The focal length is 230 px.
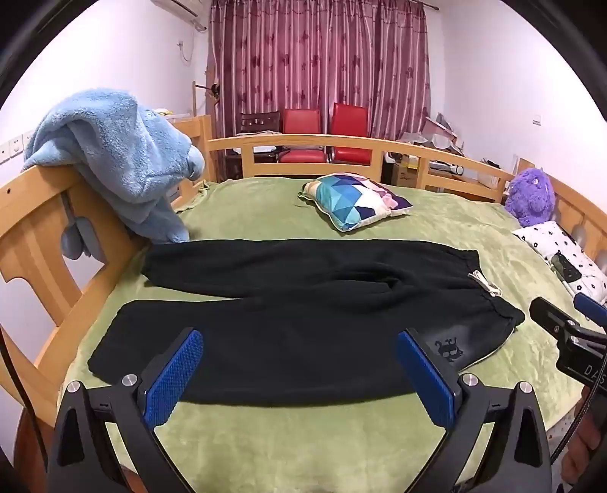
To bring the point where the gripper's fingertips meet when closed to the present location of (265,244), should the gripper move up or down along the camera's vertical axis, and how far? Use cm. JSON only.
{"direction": "up", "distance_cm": 8.8}

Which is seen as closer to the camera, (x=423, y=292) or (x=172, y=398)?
(x=172, y=398)

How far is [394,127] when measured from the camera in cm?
211.1

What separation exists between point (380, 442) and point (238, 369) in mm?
252

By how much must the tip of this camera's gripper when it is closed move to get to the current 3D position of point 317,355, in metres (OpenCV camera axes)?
(0.031, 0.121, 0.242)

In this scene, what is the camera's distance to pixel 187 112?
164.7 centimetres

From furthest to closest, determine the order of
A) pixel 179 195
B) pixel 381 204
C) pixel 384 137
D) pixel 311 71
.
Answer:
pixel 384 137
pixel 311 71
pixel 179 195
pixel 381 204

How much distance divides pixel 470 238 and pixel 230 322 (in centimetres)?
90.3

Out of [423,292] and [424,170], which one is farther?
[424,170]

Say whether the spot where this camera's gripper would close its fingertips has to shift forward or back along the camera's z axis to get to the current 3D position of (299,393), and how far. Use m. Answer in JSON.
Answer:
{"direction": "forward", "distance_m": 0.180}

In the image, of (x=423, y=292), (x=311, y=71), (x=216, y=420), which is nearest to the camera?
(x=216, y=420)

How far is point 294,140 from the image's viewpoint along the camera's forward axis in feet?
3.388

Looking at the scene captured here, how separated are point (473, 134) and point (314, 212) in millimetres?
2001

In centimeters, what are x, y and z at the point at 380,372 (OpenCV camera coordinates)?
(13.3, 18.0, 33.6)

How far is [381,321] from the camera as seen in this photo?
0.427 meters

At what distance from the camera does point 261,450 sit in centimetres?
24.1

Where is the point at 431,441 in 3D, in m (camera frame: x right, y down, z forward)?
(0.200, 0.271, 0.231)

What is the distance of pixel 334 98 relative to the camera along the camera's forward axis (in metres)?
1.928

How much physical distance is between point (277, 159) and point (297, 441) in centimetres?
189.8

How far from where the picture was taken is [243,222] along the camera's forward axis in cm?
80.5

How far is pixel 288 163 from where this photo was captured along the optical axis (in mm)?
1111

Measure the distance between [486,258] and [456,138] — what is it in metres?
1.869

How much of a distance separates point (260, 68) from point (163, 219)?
2.179 m

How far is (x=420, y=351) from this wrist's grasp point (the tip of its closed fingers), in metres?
0.069

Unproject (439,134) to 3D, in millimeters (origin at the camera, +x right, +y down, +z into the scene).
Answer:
(1379, -1261, 1727)

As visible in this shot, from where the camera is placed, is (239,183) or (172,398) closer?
(172,398)

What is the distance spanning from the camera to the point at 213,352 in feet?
1.215
